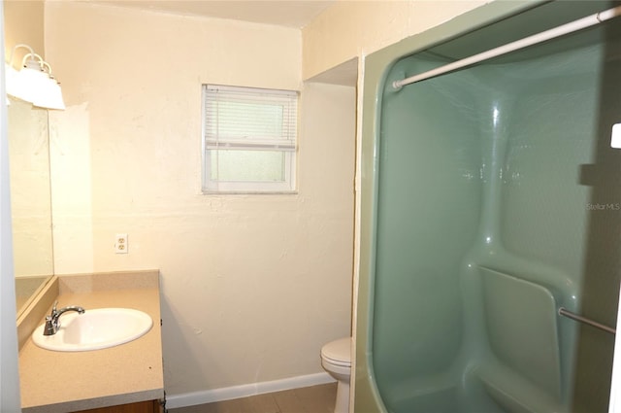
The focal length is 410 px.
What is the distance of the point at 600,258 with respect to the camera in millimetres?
1681

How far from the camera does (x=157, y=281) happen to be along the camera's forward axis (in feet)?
7.68

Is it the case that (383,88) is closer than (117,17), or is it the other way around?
(383,88)

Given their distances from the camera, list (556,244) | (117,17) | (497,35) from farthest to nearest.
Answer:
(117,17) → (556,244) → (497,35)

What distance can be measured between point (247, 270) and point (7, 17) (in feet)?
5.48

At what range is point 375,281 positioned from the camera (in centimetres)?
182

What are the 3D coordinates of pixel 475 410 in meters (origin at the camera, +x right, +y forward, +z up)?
(0.84, 2.09, -1.03)

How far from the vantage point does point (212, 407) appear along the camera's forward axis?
248cm

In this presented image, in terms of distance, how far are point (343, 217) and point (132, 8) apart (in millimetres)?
1702

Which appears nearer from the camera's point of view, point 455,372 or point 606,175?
point 606,175

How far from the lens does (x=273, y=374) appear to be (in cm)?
269

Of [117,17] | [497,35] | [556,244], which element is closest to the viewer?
[497,35]

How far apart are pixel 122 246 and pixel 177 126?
2.41 ft

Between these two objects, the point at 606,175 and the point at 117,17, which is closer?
the point at 606,175

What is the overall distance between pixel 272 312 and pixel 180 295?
0.58 metres

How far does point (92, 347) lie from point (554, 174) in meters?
2.06

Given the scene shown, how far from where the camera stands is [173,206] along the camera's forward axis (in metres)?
2.37

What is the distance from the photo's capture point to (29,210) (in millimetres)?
1772

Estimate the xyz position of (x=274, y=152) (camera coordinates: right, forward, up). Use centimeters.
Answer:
(-23, 257, 34)

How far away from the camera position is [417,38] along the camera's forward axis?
145 cm

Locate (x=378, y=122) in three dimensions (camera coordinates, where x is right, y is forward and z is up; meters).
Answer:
(0.29, 1.73, 0.35)

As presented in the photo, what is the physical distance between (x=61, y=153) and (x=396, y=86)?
1728mm

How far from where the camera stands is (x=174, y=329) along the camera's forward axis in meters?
2.45
